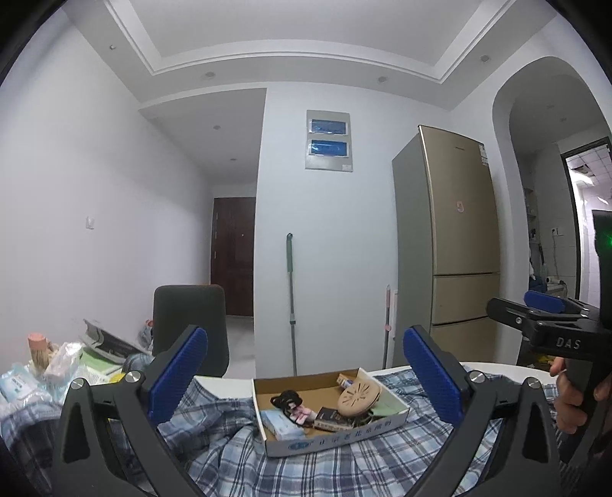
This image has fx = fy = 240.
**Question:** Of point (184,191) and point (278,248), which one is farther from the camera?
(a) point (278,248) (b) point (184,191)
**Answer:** b

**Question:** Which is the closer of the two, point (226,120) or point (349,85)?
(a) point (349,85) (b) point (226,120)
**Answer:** a

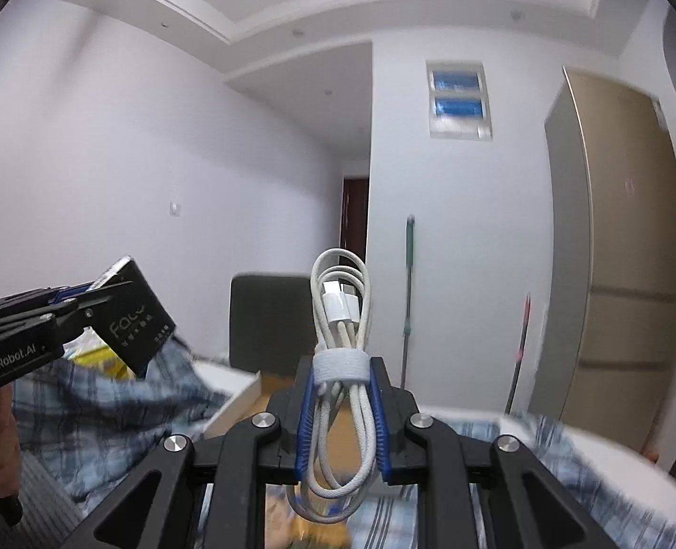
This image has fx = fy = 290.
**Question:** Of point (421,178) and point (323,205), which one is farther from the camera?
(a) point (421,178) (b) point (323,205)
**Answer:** b

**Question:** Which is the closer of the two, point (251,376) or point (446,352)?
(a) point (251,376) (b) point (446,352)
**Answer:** a

